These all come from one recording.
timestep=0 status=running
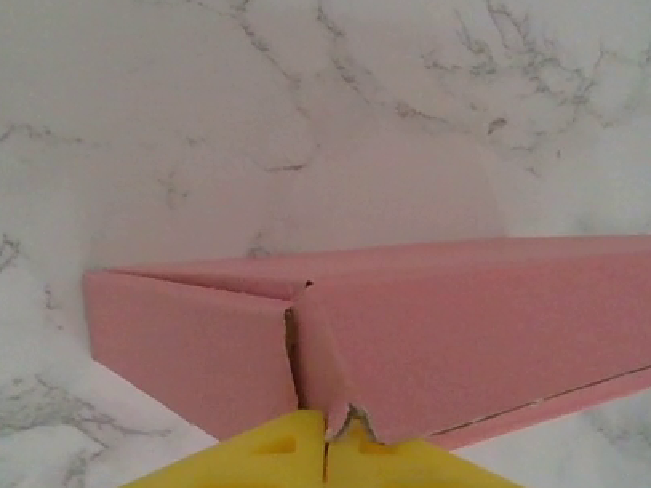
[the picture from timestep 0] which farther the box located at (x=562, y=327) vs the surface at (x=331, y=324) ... the box located at (x=562, y=327)
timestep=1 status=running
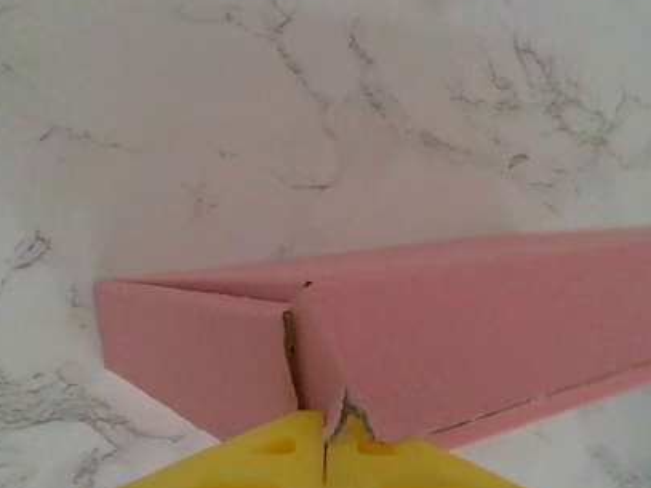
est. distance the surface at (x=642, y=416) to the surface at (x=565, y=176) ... 14.9 cm
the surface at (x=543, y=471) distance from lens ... 31.1 cm
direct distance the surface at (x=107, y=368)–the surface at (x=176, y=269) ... 4.0 cm
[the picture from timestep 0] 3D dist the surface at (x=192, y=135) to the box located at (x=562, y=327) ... 14.6 cm
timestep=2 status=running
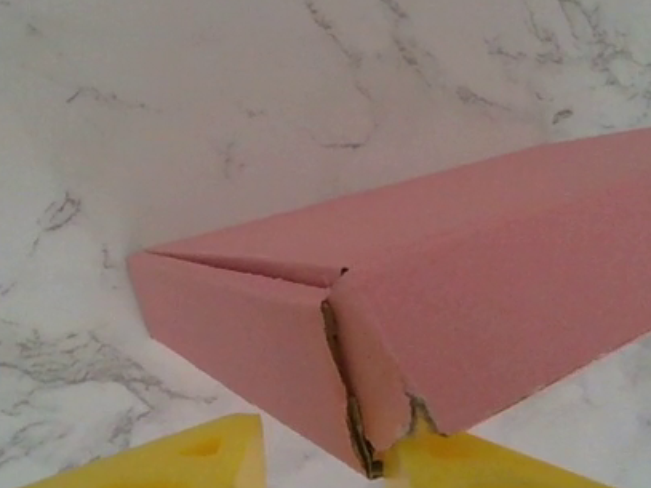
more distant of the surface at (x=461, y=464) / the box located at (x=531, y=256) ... the box located at (x=531, y=256)
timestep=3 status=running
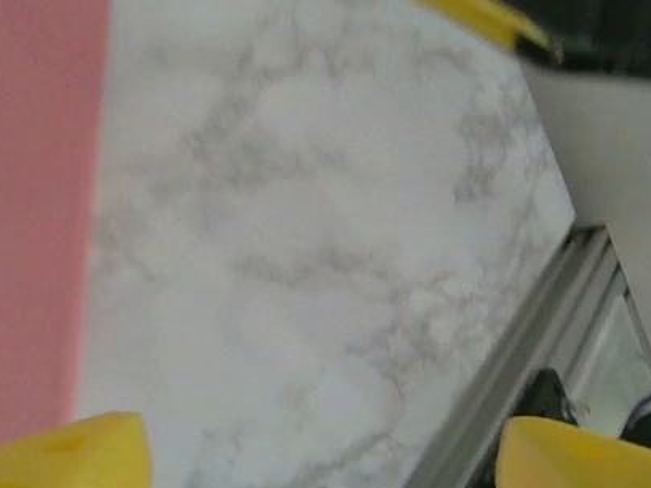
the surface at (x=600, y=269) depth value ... 60.1 cm
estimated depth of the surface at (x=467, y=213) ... 43.8 cm
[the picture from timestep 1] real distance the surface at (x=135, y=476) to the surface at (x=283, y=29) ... 17.1 cm
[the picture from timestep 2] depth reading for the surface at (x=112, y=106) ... 20.1 cm
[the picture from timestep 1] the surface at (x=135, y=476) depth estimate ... 20.4 cm
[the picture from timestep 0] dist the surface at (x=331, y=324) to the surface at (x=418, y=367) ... 1.6 cm
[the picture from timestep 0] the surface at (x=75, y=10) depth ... 20.1 cm
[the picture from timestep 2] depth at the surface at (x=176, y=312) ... 15.9 cm
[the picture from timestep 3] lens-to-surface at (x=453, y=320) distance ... 40.4 cm
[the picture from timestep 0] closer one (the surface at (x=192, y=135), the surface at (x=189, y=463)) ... the surface at (x=189, y=463)
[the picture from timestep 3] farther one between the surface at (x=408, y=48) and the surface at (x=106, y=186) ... the surface at (x=408, y=48)
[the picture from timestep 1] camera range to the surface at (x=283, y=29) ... 24.4 cm
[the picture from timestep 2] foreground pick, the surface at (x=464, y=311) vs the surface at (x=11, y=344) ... the surface at (x=464, y=311)
